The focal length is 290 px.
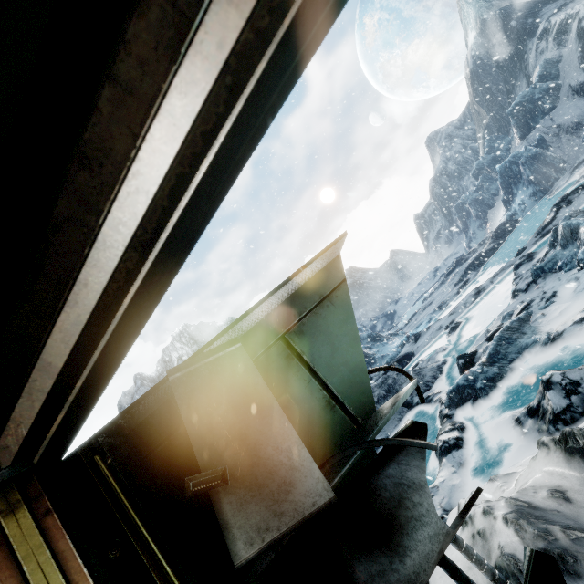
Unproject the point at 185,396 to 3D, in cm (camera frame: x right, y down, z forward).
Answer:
(-37, 36, 101)

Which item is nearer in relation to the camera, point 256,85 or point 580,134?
point 256,85

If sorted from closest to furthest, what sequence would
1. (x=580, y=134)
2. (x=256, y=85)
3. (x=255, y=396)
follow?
(x=256, y=85)
(x=255, y=396)
(x=580, y=134)

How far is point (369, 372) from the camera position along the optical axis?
4.48 ft

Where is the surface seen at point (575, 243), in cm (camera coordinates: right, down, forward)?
(989, -170, 1020)

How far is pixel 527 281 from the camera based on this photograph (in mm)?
11836

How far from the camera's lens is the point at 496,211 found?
43750mm

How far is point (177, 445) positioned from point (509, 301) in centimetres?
1655

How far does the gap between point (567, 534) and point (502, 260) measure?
2614 centimetres

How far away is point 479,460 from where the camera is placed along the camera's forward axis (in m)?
6.48

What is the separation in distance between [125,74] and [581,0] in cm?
5890

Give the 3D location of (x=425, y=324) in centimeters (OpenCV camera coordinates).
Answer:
(1231, 298, 2689)

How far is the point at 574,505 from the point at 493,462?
3.96m

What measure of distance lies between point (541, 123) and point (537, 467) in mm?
48051

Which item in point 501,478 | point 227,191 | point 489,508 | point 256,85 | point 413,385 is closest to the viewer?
point 256,85

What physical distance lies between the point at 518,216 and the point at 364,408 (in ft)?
136

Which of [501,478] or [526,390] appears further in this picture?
[526,390]

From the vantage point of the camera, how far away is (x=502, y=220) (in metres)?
35.0

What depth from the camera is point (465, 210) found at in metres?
50.2

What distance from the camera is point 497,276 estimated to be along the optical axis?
60.1ft

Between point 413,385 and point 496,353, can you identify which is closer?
point 413,385

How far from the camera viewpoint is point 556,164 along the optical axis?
31750 millimetres

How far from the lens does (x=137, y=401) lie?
39.6 inches
